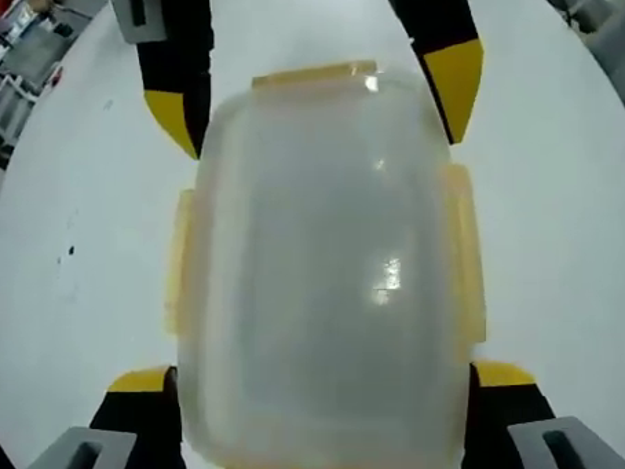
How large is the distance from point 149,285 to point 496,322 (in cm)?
23.4

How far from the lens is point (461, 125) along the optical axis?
0.324ft

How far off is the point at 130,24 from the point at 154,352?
0.662 ft

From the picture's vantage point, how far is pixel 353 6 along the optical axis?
0.239 metres

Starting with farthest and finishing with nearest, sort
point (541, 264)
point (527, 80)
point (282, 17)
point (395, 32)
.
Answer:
1. point (282, 17)
2. point (395, 32)
3. point (527, 80)
4. point (541, 264)

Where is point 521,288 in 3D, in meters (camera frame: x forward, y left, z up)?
(0.137, -0.121, -0.032)

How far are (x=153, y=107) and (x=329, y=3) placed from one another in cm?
25.8

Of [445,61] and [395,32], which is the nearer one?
[445,61]

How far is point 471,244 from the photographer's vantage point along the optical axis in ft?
0.489

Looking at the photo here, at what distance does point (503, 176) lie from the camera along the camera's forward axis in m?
0.157

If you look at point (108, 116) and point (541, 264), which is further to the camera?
point (108, 116)

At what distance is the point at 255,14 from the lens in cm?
27.3

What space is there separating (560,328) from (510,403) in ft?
0.353

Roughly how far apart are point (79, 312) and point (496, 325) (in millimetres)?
339

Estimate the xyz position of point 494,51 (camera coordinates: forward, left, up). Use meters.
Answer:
(0.185, -0.162, 0.164)

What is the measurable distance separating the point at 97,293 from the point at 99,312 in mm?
18

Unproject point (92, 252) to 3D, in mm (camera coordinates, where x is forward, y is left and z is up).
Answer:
(223, 211, -18)

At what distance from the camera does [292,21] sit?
250mm

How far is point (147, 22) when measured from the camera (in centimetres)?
7.3

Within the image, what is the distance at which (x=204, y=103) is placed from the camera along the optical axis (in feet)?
0.380

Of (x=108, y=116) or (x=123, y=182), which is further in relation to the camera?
(x=108, y=116)

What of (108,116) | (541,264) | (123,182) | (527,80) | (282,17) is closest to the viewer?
(541,264)

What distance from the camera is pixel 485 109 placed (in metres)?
0.172
